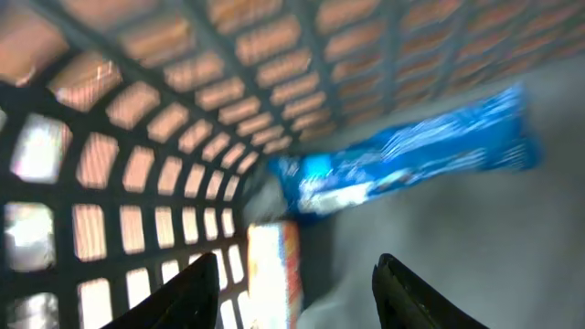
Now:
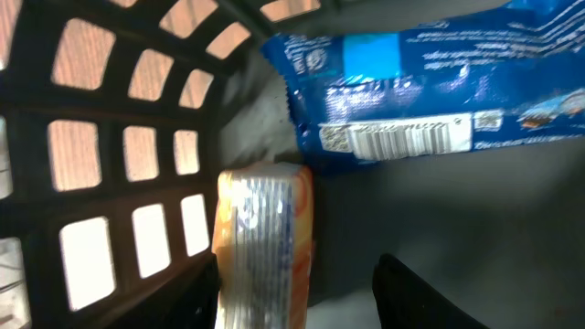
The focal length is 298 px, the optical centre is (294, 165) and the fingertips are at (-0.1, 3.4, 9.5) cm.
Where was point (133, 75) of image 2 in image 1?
[209, 183]
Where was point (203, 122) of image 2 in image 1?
[234, 204]
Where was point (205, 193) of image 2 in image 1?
[238, 243]
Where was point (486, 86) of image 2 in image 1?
[364, 173]
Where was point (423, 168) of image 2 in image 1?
[347, 215]
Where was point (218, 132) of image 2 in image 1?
[242, 208]
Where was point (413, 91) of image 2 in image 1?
[336, 179]
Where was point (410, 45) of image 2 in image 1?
[334, 158]
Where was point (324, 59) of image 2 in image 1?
[298, 167]
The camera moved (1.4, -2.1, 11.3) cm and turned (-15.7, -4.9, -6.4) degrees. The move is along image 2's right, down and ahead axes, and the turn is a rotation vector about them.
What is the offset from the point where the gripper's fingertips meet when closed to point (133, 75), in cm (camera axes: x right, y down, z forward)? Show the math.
Same point in image 1: (209, 183)
Lens distortion: small
With the camera's turn undone = (209, 183) rotated by (15.7, 4.9, 6.4) degrees = (237, 93)
Parallax in x = 237 - 133 = 104 px
Pixels from centre = 237 - 294 = -57 px
Depth = (focal length · move right - pixels from centre · move ahead) / parallax = (298 · 1.4 - (-57) · 11.3) / 104 = (417.2 - (-644.1)) / 104 = 1061.3 / 104 = 10.2 cm
Right of the camera = (x - centre x) · depth / focal length = (133 - 294) · 10.2 / 298 = -5.5 cm
Down from the camera = (y - centre y) · depth / focal length = (75 - 165) · 10.2 / 298 = -3.1 cm
Offset = (right, down, depth) - fingertips = (-5.5, -3.1, 10.2) - (-0.1, 3.4, 9.5) = (-5.4, -6.5, 0.7) cm
Is that point where the fingertips would close? no
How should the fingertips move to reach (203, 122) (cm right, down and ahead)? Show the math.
Same point in image 1: (234, 204)
Lens distortion: small
With the camera's turn undone = (234, 204) rotated by (15.7, 4.9, 6.4) degrees = (261, 116)
Parallax in x = 261 - 203 = 58 px
Pixels from centre = 261 - 294 = -33 px
Depth = (focal length · move right - pixels from centre · move ahead) / parallax = (298 · 1.4 - (-33) · 11.3) / 58 = (417.2 - (-372.9)) / 58 = 790.1 / 58 = 13.6 cm
Right of the camera = (x - centre x) · depth / focal length = (203 - 294) · 13.6 / 298 = -4.2 cm
Down from the camera = (y - centre y) · depth / focal length = (122 - 165) · 13.6 / 298 = -2.0 cm
Offset = (right, down, depth) - fingertips = (-4.2, -2.0, 13.6) - (-0.1, 3.4, 9.5) = (-4.1, -5.4, 4.1) cm
Is that point where the fingertips would close? no
